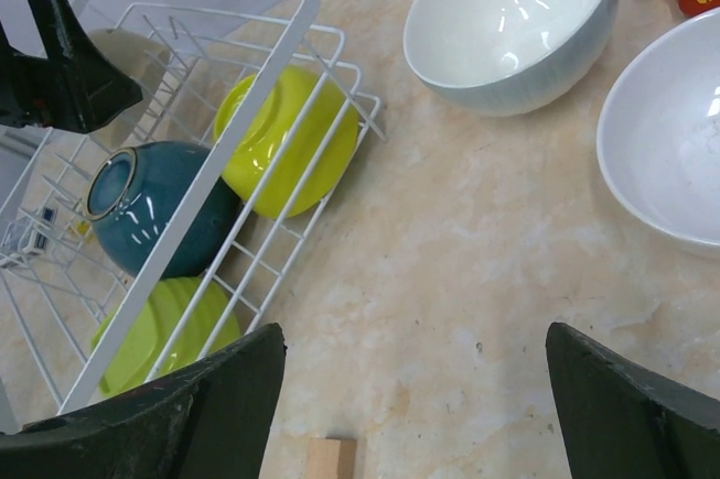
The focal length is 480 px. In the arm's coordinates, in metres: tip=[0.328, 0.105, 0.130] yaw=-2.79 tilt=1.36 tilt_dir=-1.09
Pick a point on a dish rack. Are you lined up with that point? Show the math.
Dish rack: pixel (197, 198)
Where the gripper would land if lowered vertically: (536, 395)
Gap right in the picture: about -0.132 m
Gap up in the picture: about 0.093 m
Picture right, in the arm's axes = (cos(yaw), sin(yaw)) = (cos(-2.79), sin(-2.79)) = (-0.939, -0.344)
Picture up, in the arm's axes = (-sin(yaw), cos(yaw)) = (0.344, -0.939)
Move = gap right * picture right + gap up * picture up = -0.132 * (-0.939, -0.344) + 0.093 * (0.344, -0.939) = (0.156, -0.042) m
Target = tip + move = (0.328, 0.105) + (0.156, -0.042) = (0.484, 0.063) m
Length of the move = sqrt(0.156^2 + (-0.042)^2) = 0.162 m
Lined up (within 0.02 m)? 0.162 >= 0.02, so no
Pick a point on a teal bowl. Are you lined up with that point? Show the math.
Teal bowl: pixel (152, 209)
Where the gripper would land if lowered vertically: (536, 395)
Gap right in the picture: about -0.234 m
Gap up in the picture: about 0.136 m
Picture right, in the arm's axes = (cos(yaw), sin(yaw)) = (cos(-2.79), sin(-2.79)) = (-0.939, -0.344)
Picture up, in the arm's axes = (-sin(yaw), cos(yaw)) = (0.344, -0.939)
Move = gap right * picture right + gap up * picture up = -0.234 * (-0.939, -0.344) + 0.136 * (0.344, -0.939) = (0.267, -0.047) m
Target = tip + move = (0.328, 0.105) + (0.267, -0.047) = (0.595, 0.058) m
Length of the move = sqrt(0.267^2 + (-0.047)^2) = 0.271 m
Lined up (within 0.02 m)? 0.271 >= 0.02, so no
